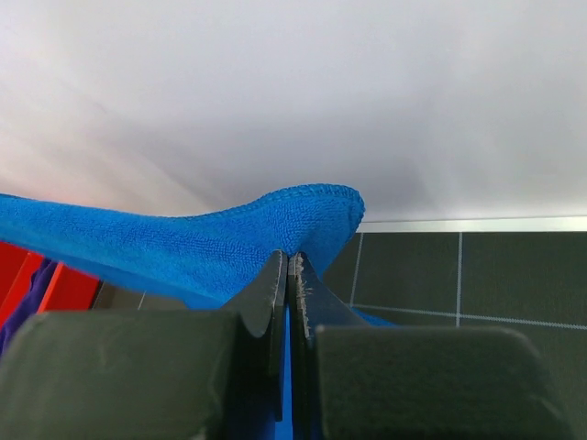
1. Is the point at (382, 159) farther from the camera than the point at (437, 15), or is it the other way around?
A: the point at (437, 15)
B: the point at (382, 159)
B
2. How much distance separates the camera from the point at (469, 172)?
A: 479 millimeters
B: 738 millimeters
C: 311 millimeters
C
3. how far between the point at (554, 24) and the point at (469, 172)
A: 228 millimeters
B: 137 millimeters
B
